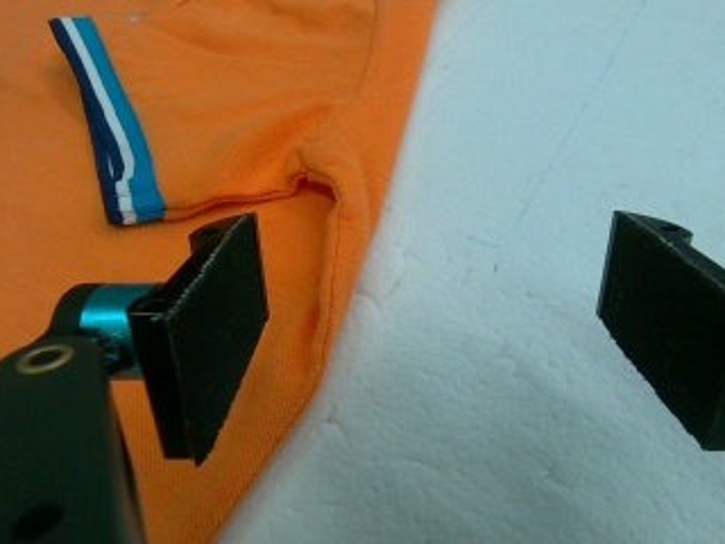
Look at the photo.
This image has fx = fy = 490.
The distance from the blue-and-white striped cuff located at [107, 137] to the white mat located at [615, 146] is 18.7 centimeters.
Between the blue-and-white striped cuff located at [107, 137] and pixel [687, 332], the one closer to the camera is pixel [687, 332].
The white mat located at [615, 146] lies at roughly 17.1 centimeters from the camera.
